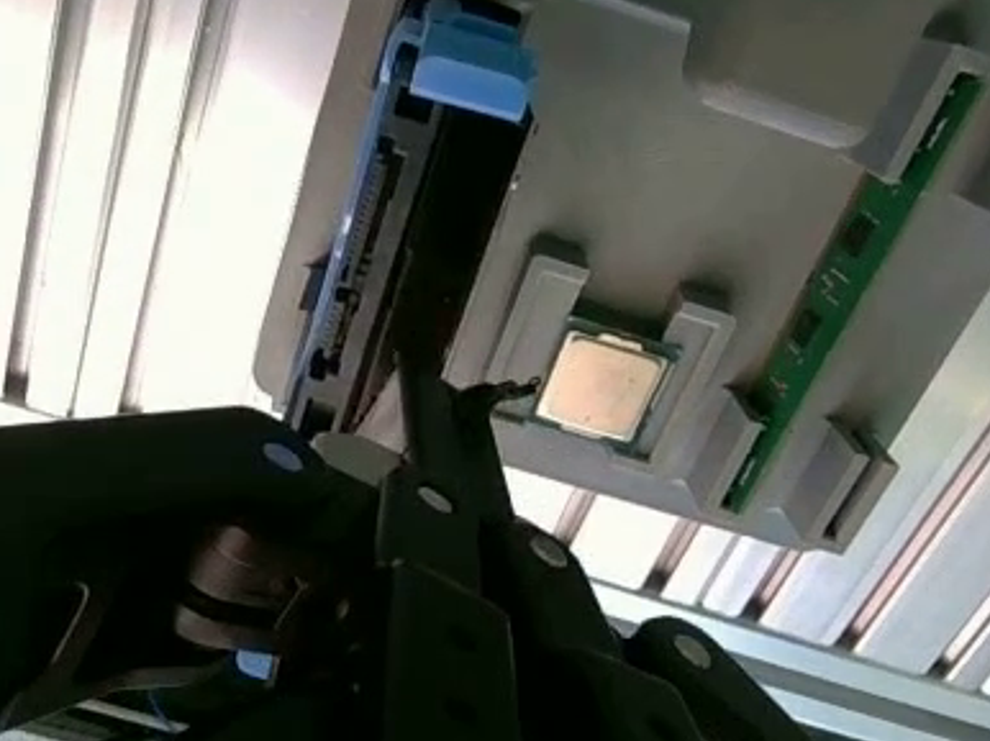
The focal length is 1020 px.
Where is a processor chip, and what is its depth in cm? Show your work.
Location: (601, 385)
Endpoints: (555, 365), (649, 406)
Size in the image = sqrt((649 - 555)^2 + (406 - 365)^2) = 103 px
Physical size ≈ 3.2 cm
Depth = focal length * physical size / size in the image = 1020 * 3.2 / 103 = 31.7 cm
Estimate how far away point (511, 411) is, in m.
0.323
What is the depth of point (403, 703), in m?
0.082
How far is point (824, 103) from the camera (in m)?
0.154
